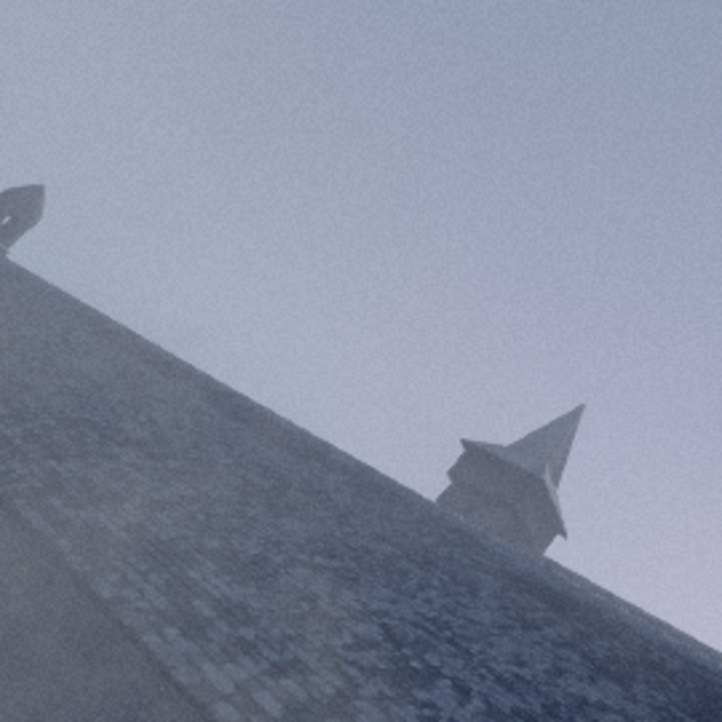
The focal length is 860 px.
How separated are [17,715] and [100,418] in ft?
33.7

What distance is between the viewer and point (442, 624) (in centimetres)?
1511

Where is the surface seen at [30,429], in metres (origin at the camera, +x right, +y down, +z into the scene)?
(-7.70, 1.75, 20.87)

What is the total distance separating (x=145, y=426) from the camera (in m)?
22.9

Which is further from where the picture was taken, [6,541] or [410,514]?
[410,514]

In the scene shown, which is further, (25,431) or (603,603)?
(25,431)

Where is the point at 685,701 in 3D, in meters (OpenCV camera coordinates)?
(5.65, 5.94, 13.88)

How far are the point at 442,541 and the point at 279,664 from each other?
22.2 ft

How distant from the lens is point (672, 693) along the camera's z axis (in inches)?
554

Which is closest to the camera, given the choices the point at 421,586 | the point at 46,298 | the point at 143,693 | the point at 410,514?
the point at 143,693

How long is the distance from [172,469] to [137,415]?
4038 mm

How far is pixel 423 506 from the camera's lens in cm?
2084

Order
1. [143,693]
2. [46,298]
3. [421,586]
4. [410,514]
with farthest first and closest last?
[46,298]
[410,514]
[421,586]
[143,693]

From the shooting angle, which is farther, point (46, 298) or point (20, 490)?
point (46, 298)

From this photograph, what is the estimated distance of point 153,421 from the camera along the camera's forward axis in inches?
925

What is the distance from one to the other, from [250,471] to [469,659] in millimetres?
8595

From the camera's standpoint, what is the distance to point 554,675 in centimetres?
1405

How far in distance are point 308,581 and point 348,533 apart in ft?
8.82

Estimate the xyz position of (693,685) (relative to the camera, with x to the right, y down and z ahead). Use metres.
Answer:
(6.04, 5.92, 14.52)

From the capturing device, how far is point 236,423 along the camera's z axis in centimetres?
2489

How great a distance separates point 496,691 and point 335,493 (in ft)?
27.0

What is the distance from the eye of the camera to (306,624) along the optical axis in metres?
14.4

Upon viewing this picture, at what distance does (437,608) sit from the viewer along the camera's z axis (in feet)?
51.4
